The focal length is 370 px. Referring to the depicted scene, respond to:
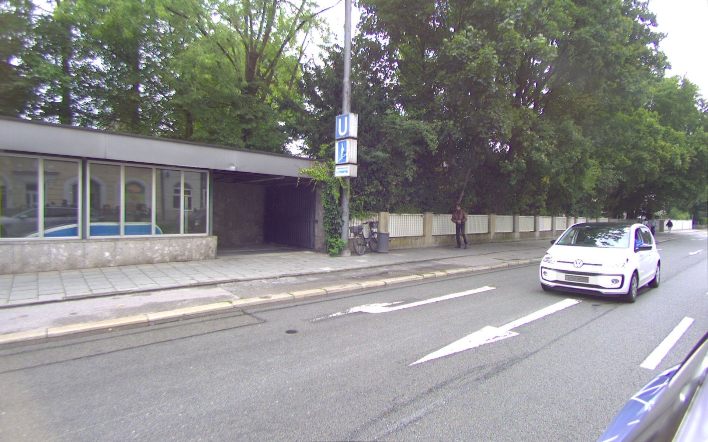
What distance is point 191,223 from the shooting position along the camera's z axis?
44.7 ft

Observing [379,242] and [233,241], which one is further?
[233,241]

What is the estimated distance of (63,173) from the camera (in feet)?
36.7

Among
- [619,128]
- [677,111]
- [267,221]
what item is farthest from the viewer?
[677,111]

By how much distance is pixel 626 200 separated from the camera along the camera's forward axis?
4050 centimetres

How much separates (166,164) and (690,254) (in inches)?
827

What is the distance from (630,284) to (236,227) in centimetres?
1261

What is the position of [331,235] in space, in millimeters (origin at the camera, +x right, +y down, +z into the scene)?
(-597, 617, 12156)

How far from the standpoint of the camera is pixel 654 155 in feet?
91.1

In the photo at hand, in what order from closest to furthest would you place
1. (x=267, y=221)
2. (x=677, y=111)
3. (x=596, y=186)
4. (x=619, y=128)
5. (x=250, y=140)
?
(x=250, y=140) → (x=267, y=221) → (x=619, y=128) → (x=596, y=186) → (x=677, y=111)

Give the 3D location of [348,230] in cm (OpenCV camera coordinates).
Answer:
(-2, 45, 1227)

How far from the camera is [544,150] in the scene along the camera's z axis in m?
14.2

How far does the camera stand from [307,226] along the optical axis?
42.3ft

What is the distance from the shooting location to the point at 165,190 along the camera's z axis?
13.0 metres

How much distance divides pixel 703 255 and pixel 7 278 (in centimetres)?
2342

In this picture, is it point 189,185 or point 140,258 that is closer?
point 140,258

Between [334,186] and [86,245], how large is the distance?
6763 millimetres

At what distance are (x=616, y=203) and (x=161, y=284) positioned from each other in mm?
39787

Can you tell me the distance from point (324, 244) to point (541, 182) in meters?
15.8

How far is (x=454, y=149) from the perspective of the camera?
1477 cm

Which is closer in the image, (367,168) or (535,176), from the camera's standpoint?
(367,168)

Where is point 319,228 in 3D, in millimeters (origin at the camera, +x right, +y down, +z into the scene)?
(-1010, 375, 12441)

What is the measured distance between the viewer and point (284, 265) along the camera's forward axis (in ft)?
32.5
